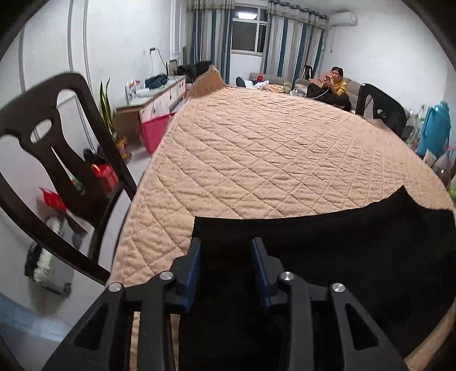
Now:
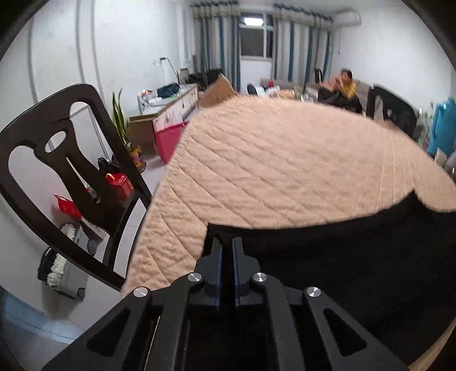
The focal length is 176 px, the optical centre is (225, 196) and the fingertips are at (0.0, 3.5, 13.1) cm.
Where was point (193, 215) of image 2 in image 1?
[181, 205]
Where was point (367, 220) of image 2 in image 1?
[358, 214]
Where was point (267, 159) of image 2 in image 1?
[257, 150]
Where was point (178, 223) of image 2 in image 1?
[164, 213]
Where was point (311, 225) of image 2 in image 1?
[302, 217]
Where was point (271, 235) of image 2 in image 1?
[261, 227]
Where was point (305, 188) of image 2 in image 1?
[295, 180]
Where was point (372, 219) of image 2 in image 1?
[364, 213]
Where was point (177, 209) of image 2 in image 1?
[164, 199]
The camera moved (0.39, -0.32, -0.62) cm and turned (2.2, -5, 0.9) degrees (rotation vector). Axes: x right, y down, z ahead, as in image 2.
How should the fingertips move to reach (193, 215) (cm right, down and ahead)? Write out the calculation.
In image 1: (181, 205)
Lens distortion: small
Without the rotation = (181, 205) rotated by (-2.2, 5, -0.9) degrees = (197, 212)
Disparity in x = 197 - 193 = 4 px, too small to triangulate
Estimated depth ≈ 17.2 cm
Right of the camera = (x - centre x) * depth / focal length = (193 - 225) * 17.2 / 176 = -3.1 cm
Down from the camera = (y - centre y) * depth / focal length = (215 - 196) * 17.2 / 176 = 1.9 cm
Offset = (right, down, depth) - fingertips = (-3.1, 1.9, 17.2) - (0.0, 3.5, 13.1) = (-3.1, -1.6, 4.1) cm
Is that point where the fingertips would close? no
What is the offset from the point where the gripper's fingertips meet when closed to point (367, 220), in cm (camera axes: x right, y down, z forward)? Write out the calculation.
In image 1: (358, 214)
Lens distortion: too large to triangulate
Estimated depth ≈ 14.7 cm
Right of the camera ≈ 15.9 cm
Down from the camera ≈ 2.7 cm
Offset = (right, down, depth) - fingertips = (15.9, 2.7, 14.7) - (0.0, 3.5, 13.1) = (15.9, -0.8, 1.6) cm
Is that point where the fingertips would close? no
